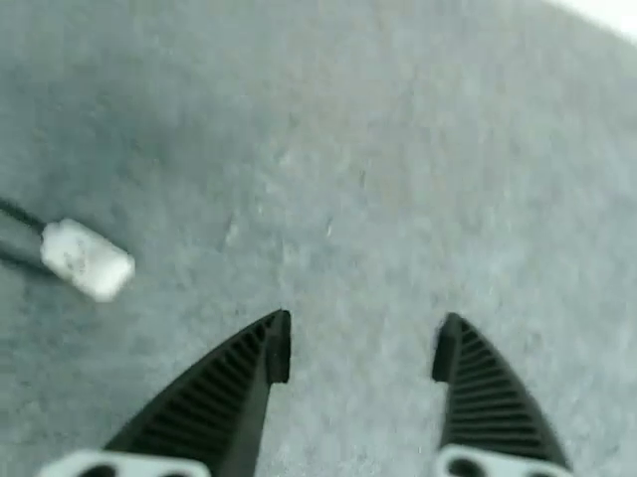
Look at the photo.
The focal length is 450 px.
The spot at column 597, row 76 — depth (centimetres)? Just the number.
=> 38.1
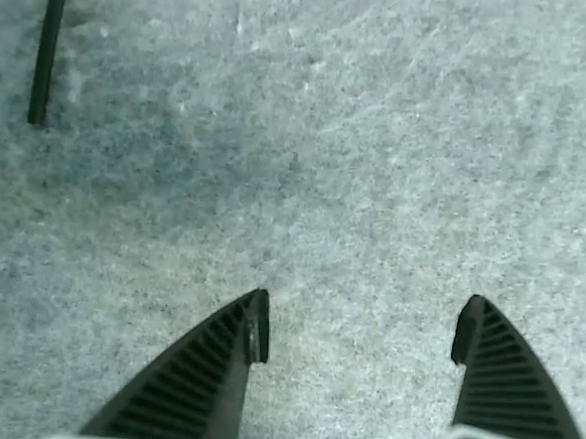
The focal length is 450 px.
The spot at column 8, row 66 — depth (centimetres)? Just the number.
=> 18.3
